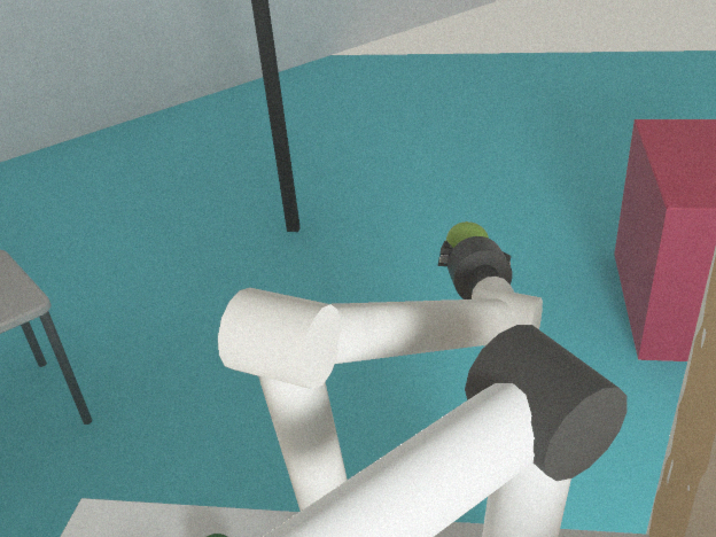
**Estimate, in the real 3D scene, the distance from pixel column 518, row 281 to pixel column 396, row 387. [centimeters]**
72

**Compute the depth of pixel column 181, row 536 in camera coordinates. [centimeters]**
108

**In terms of distance to the camera, which is greater: pixel column 101, row 418 or pixel column 518, row 281?**
pixel column 518, row 281

**Estimate, in the real 3D scene, the distance from pixel column 52, row 536 to pixel column 101, row 418. [centimeters]**
44

**how far away is pixel column 710, row 325 from pixel column 612, row 490
[centimeters]**
136

